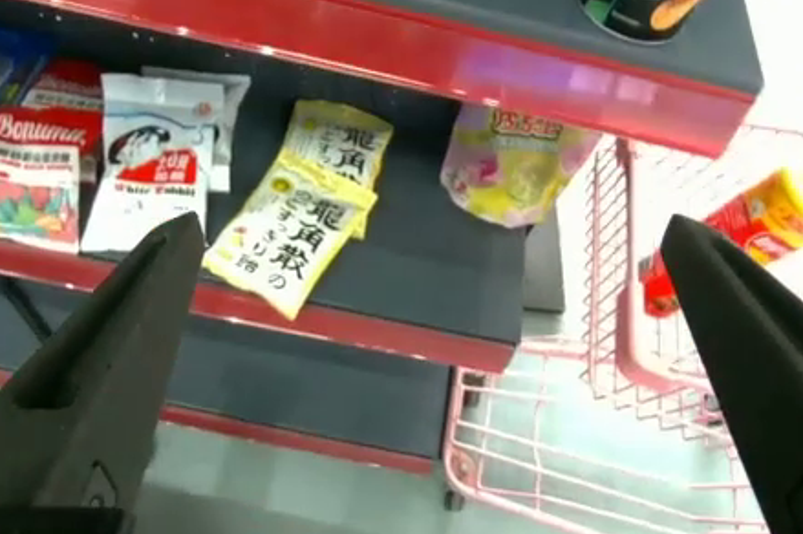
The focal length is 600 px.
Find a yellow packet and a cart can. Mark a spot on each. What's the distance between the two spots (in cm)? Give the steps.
Yellow packet: pixel (304, 209), depth ≈ 70.3 cm
Cart can: pixel (752, 216), depth ≈ 49.6 cm
Difference across the image ≈ 39.9 cm
Depth difference = 70.3 − 49.6 = 20.7 cm
Straight-line distance = √(difference across the image² + depth difference²) = √(39.9² + 20.7²) = 44.9 cm
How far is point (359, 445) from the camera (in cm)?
100.3
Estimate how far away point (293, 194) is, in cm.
71.1
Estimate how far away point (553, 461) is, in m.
1.16
